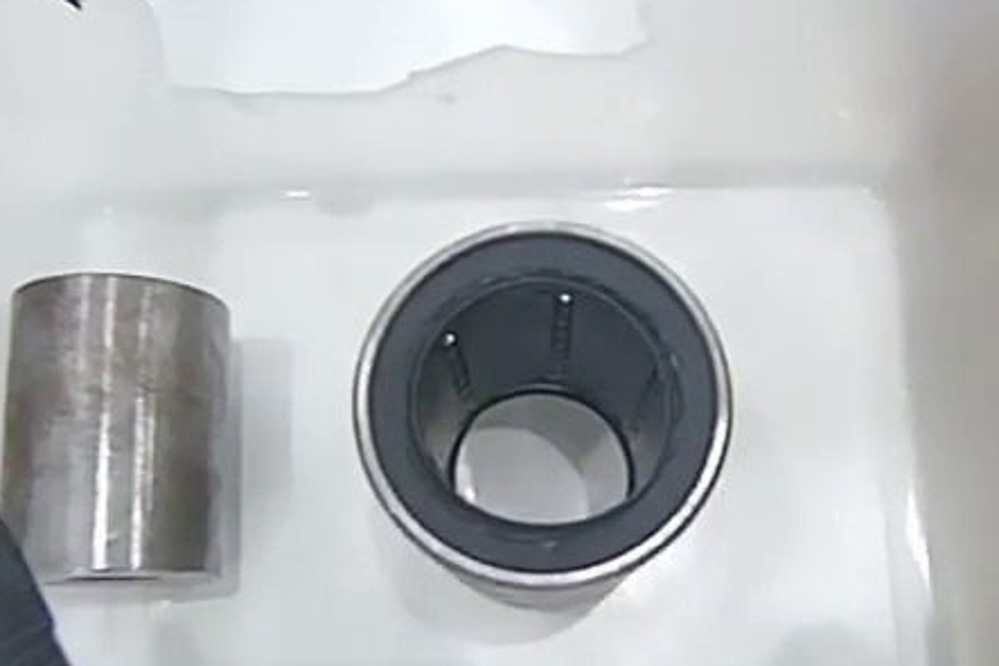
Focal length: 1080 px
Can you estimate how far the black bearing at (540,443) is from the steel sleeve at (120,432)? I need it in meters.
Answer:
About 0.077 meters.
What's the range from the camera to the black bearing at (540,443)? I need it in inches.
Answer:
About 8.5 inches.
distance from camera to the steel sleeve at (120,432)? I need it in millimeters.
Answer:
About 178 millimeters.
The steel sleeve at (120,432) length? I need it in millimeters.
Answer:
About 52 millimeters.
